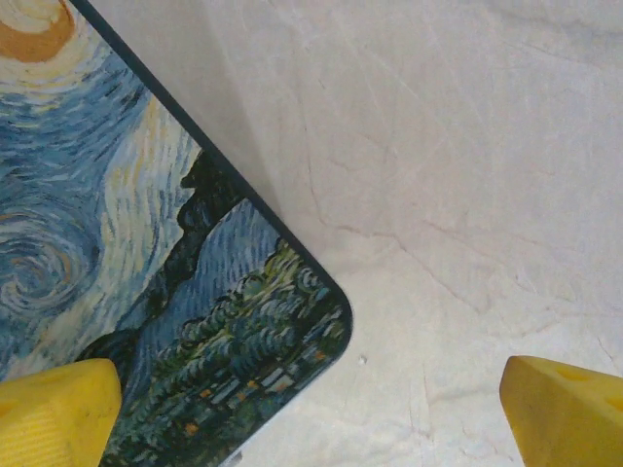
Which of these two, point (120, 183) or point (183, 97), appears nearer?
point (120, 183)

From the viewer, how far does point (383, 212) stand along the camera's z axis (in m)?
0.18

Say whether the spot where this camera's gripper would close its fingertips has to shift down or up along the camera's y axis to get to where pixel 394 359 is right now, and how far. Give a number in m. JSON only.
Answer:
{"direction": "down", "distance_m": 0.025}

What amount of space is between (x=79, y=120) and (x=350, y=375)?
5.92 inches

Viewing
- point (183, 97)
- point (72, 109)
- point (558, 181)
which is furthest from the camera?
point (558, 181)

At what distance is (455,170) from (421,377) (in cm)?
10.1

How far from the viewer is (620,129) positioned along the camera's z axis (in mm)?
191

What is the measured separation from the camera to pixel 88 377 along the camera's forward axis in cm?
8.1

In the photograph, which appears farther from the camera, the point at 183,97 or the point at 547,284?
the point at 547,284

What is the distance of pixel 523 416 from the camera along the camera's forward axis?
0.281ft

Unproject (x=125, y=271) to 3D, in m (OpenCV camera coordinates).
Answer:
(-0.047, 0.010, 0.100)

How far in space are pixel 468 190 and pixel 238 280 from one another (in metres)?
0.13

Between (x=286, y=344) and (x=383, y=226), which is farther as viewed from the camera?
(x=383, y=226)

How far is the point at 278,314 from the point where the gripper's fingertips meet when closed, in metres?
0.02

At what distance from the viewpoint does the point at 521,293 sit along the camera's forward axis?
0.19m

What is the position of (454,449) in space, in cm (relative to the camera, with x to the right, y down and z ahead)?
(7.5, 11.0, 19.3)

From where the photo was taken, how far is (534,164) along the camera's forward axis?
18.6 cm

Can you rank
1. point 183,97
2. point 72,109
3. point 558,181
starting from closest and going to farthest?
point 72,109 < point 183,97 < point 558,181

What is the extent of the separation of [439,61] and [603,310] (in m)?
0.15

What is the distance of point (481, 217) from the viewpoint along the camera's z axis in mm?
184

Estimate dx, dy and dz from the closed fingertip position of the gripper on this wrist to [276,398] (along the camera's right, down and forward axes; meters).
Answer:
(-0.009, 0.010, 0.012)

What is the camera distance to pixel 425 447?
190mm

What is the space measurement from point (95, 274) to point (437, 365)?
0.16m

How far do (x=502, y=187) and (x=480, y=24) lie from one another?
76 mm

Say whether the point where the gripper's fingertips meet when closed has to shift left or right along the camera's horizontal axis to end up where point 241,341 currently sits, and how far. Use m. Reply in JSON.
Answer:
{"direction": "left", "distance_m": 0.018}

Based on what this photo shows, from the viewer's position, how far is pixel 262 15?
0.530ft

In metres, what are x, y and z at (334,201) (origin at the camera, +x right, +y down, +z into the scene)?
(0.013, -0.015, 0.173)
